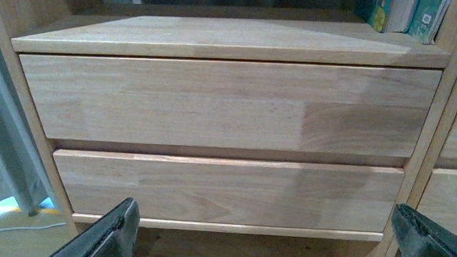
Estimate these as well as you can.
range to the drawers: 43 centimeters
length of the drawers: 54 centimeters
